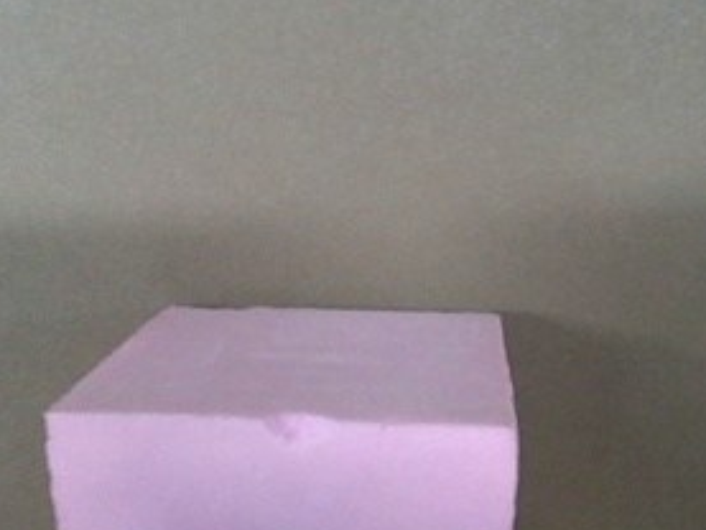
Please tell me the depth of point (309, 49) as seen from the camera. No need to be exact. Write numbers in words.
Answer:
nineteen centimetres
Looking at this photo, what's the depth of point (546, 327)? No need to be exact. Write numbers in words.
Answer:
nineteen centimetres
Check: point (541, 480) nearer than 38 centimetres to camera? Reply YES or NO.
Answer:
YES
